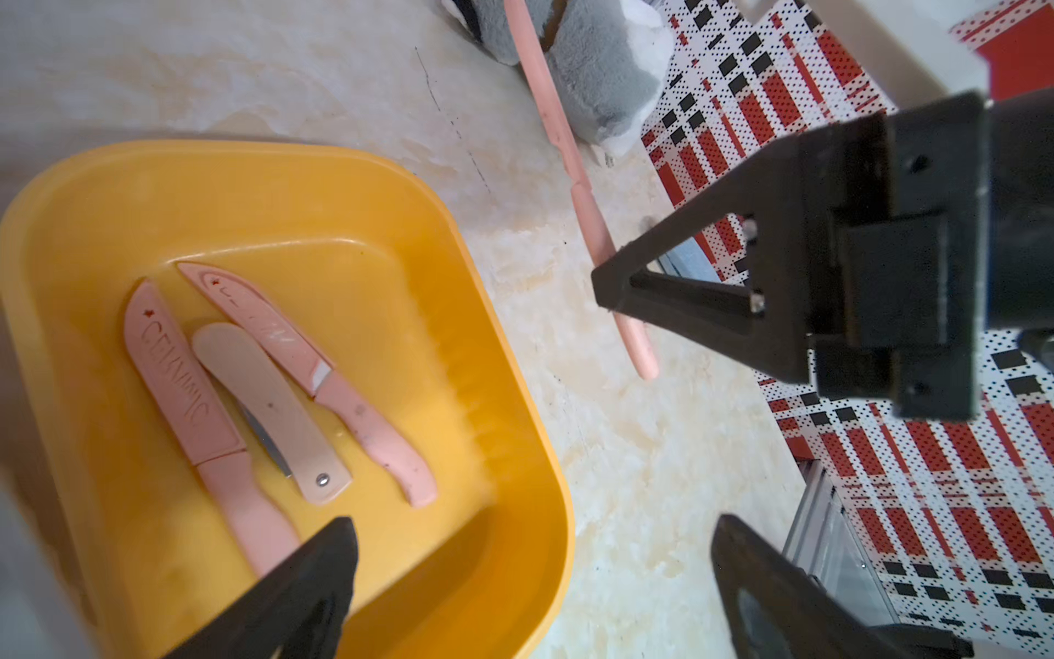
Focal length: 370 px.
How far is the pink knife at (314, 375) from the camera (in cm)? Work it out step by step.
Real size ≈ 17.0 cm
Opposite edges: (206, 265), (435, 498)
Size in pixels = sqrt((435 - 206)^2 + (498 - 265)^2) = 327 px
Distance from the camera = focal length * real size / size in pixels = 370 * 17.0 / 327 = 19.2 cm
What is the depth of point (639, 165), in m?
0.530
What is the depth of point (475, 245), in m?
0.305
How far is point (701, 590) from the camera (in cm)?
33.0
